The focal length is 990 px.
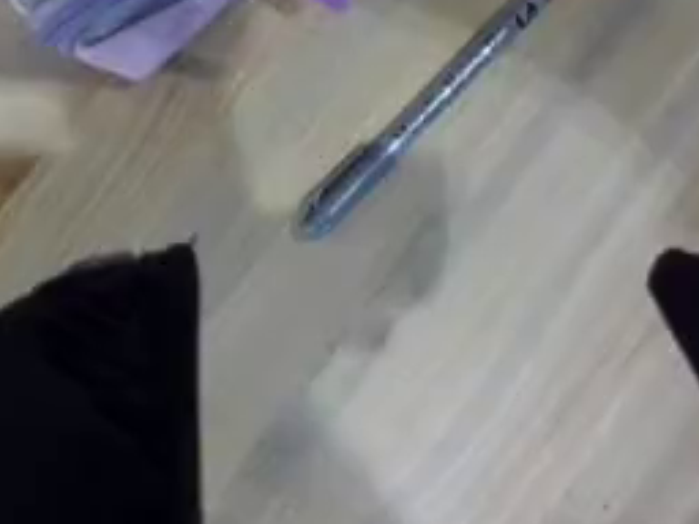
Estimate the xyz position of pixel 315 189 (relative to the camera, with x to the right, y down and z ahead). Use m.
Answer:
(-0.014, -0.029, 0.399)

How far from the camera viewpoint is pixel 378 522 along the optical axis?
427 millimetres

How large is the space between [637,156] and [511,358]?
0.331 ft

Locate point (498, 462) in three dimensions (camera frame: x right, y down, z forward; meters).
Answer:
(0.061, 0.084, 0.441)

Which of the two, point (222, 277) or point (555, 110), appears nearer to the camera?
point (222, 277)

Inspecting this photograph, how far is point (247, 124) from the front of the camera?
386mm

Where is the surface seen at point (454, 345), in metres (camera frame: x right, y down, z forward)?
(0.042, 0.034, 0.427)

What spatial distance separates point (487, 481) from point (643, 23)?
204mm

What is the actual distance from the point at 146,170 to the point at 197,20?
0.06 m

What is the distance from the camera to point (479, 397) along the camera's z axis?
43.4 centimetres

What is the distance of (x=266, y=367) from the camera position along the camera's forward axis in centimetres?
40.2

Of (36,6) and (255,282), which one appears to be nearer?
(36,6)

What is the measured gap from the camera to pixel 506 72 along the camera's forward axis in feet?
1.37

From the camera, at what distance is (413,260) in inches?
16.39

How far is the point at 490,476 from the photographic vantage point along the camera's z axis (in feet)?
1.45

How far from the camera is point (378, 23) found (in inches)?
15.66

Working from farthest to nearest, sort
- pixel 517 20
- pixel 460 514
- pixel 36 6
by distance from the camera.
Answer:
pixel 460 514 → pixel 517 20 → pixel 36 6

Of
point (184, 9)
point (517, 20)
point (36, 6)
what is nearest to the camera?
point (36, 6)

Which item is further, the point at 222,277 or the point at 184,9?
the point at 222,277

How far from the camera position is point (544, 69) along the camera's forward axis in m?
0.42

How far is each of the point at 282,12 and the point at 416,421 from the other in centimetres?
17.7

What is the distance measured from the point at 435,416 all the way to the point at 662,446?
107 mm

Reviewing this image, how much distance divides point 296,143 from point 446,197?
0.222 ft
